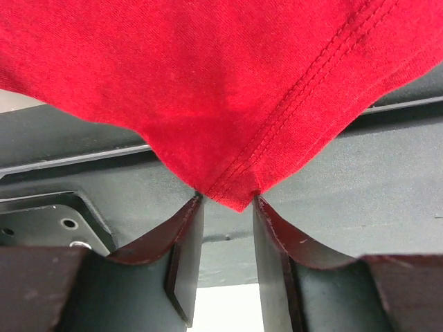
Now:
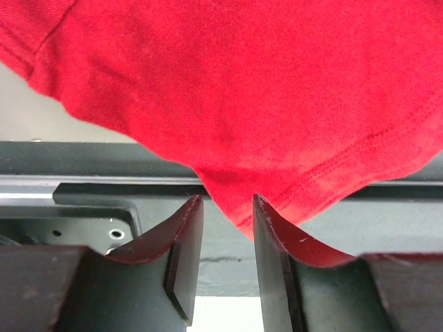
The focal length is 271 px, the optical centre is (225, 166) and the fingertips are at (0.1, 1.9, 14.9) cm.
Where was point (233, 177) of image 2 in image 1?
[183, 130]
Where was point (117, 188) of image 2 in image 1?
[60, 170]
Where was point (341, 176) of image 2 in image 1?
[328, 96]
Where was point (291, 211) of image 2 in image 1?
[269, 162]
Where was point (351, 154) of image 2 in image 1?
[331, 57]
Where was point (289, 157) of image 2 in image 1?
[244, 84]
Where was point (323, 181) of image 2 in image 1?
[304, 111]
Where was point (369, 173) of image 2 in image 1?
[369, 83]
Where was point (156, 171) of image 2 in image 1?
[98, 142]
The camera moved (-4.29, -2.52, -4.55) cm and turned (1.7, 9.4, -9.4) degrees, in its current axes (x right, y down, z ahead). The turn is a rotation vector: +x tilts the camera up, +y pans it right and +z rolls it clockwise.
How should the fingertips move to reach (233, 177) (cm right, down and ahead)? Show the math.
In image 1: (183, 130)
Lens distortion: small
Corrected for the turn = (183, 130) rotated by (-1.7, -9.4, 9.4) degrees = (142, 127)
Parallax in x = 142 - 233 = -91 px
Pixels from centre = 142 - 225 = -83 px
Depth = (focal length * move right - pixels from centre * move ahead) / parallax = (271 * (-4.29) - (-83) * (-4.55)) / (-91) = (-1162.59 - 377.65) / (-91) = -1540.24 / (-91) = 16.9 cm
Right of the camera = (x - centre x) * depth / focal length = (233 - 225) * 16.9 / 271 = 0.5 cm
Down from the camera = (y - centre y) * depth / focal length = (177 - 166) * 16.9 / 271 = 0.7 cm
From the fingertips = (right, down, depth) - fingertips = (0.5, 0.7, 16.9) - (0.1, 1.9, 14.9) = (0.4, -1.2, 2.0) cm
Would the fingertips close on that exact spot? no
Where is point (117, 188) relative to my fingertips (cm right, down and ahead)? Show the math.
In image 1: (60, 170)
Lens distortion: small
Corrected for the turn = (60, 170) rotated by (-1.7, -9.4, 9.4) degrees = (-7, 145)
Parallax in x = -7 - 117 = -124 px
Pixels from centre = -7 - 225 = -232 px
Depth = (focal length * move right - pixels from centre * move ahead) / parallax = (271 * (-4.29) - (-232) * (-4.55)) / (-124) = (-1162.59 - 1055.6) / (-124) = -2218.19 / (-124) = 17.9 cm
Right of the camera = (x - centre x) * depth / focal length = (117 - 225) * 17.9 / 271 = -7.1 cm
Down from the camera = (y - centre y) * depth / focal length = (188 - 166) * 17.9 / 271 = 1.5 cm
From the fingertips = (right, down, depth) - fingertips = (-7.1, 1.5, 17.9) - (0.1, 1.9, 14.9) = (-7.2, -0.4, 3.0) cm
Would the fingertips close on that exact spot? no
